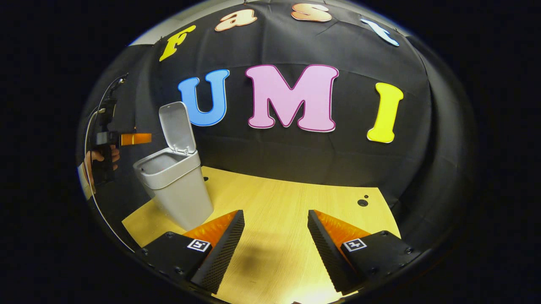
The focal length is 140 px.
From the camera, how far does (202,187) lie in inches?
15.83

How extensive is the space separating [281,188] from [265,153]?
0.654 ft

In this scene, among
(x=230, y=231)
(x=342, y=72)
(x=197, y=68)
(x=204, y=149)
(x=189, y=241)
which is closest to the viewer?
(x=189, y=241)

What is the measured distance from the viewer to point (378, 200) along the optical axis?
0.46 meters

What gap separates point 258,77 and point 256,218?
23.72 inches

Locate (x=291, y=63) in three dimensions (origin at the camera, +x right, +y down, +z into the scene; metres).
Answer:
(0.069, -0.377, 0.380)

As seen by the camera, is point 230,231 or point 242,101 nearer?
point 230,231

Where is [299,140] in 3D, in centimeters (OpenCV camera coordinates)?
(11.1, -7.0, 53.3)

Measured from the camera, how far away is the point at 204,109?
54.3cm

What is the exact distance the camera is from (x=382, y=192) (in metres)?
0.55

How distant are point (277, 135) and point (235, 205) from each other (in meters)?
0.37

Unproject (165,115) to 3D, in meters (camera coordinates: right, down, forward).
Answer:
(-0.384, -0.167, 0.355)

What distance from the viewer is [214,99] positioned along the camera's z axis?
0.51 metres

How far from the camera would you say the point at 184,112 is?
0.31 m

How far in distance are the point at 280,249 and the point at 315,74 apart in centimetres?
66.7

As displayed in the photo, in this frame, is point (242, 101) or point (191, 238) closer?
point (191, 238)

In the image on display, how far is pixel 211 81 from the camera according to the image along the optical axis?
18.22 inches

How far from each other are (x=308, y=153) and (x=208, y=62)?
0.66 m

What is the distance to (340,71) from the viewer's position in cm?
34.7

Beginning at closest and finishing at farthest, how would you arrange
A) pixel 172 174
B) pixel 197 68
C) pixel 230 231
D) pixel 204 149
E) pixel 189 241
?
pixel 189 241 < pixel 230 231 < pixel 172 174 < pixel 197 68 < pixel 204 149

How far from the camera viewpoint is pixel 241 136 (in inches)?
23.22

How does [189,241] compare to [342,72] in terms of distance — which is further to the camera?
[342,72]

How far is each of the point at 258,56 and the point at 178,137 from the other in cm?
45.7
